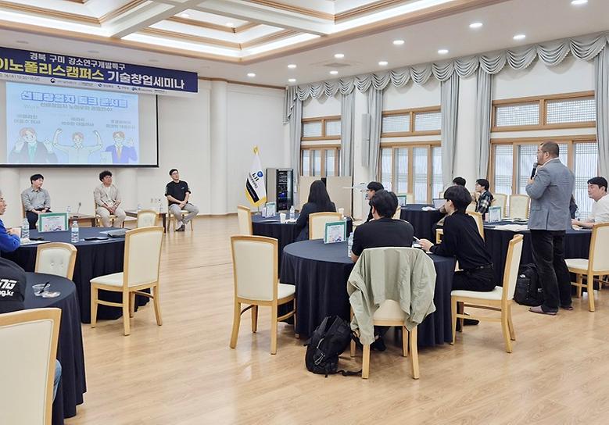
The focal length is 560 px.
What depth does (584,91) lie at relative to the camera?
30.9ft

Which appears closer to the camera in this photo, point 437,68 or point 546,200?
point 546,200

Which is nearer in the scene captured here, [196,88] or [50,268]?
[50,268]

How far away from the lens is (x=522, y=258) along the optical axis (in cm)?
635

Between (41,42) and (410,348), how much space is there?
9.15 metres

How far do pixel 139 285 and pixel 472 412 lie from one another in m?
2.91

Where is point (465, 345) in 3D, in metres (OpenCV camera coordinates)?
(1.29, 1.07, 4.49)

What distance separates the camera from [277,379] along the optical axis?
12.3ft

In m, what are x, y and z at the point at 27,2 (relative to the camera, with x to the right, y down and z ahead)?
(-4.40, -3.33, 8.90)

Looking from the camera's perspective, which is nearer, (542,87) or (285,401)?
(285,401)

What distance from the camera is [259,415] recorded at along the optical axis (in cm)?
322

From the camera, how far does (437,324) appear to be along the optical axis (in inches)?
169

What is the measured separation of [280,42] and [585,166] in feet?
19.6

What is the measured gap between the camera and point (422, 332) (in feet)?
13.8

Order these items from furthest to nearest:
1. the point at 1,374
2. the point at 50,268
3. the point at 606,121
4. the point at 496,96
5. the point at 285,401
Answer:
the point at 496,96 > the point at 606,121 > the point at 50,268 > the point at 285,401 > the point at 1,374

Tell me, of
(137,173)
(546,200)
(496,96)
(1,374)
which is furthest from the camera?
(137,173)

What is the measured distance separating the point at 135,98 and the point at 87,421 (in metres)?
10.6

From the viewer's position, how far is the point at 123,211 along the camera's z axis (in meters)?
10.5

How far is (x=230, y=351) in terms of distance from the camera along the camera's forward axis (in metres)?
4.31

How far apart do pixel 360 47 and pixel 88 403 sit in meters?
8.32

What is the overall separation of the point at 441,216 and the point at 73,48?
290 inches

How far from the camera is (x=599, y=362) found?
4.10 m

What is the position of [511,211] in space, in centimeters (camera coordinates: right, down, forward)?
(335, -2, 905)
